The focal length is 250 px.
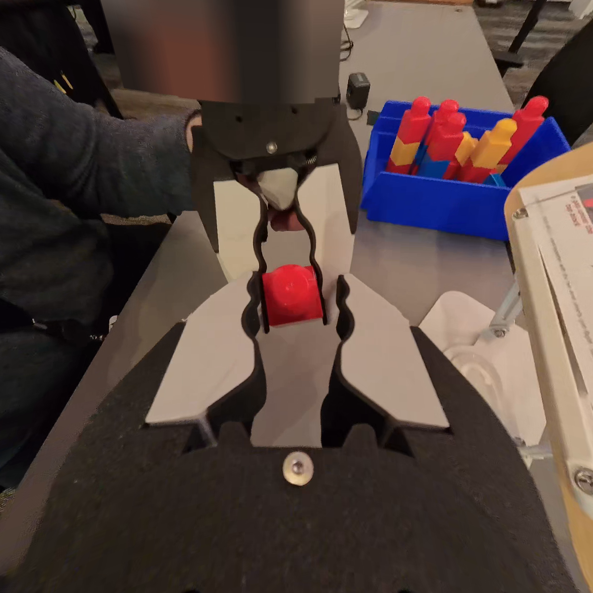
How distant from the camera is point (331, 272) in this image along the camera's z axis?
145 millimetres

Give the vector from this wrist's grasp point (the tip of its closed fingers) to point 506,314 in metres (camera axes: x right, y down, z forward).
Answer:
(0.250, 0.033, 0.155)

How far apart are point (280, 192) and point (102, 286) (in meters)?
0.36

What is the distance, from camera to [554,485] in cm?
26.4

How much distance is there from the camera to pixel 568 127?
2.649ft

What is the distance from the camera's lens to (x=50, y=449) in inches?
10.94

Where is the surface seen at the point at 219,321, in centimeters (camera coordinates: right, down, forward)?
(-2.8, 0.9, 9.1)

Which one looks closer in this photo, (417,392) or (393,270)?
(417,392)

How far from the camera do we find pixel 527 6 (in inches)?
124.52

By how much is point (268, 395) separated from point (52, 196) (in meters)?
0.38

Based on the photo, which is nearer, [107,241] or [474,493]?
[474,493]

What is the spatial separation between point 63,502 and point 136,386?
25 millimetres

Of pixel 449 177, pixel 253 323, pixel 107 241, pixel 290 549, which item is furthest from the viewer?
pixel 449 177

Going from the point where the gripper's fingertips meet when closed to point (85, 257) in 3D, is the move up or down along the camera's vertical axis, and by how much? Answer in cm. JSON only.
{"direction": "up", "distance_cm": 4.6}

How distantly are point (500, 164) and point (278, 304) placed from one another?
22.39 inches

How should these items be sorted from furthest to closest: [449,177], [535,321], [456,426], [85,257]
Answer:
[449,177], [85,257], [535,321], [456,426]

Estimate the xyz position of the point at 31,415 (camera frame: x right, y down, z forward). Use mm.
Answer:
(-319, 144, 300)

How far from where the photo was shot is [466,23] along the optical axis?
3.459ft

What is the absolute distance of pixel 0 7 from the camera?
412 millimetres

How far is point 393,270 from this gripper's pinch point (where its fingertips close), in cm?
30.0

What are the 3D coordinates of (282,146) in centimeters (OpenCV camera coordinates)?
(-0.8, -8.3, 13.8)

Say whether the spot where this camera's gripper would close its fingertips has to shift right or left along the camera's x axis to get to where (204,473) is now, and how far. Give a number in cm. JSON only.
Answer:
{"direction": "left", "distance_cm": 1.9}

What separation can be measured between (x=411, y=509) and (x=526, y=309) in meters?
0.21

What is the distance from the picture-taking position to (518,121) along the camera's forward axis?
0.41 m

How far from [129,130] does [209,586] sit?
15.92 inches

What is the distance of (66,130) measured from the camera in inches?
11.06

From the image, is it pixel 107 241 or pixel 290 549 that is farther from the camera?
pixel 107 241
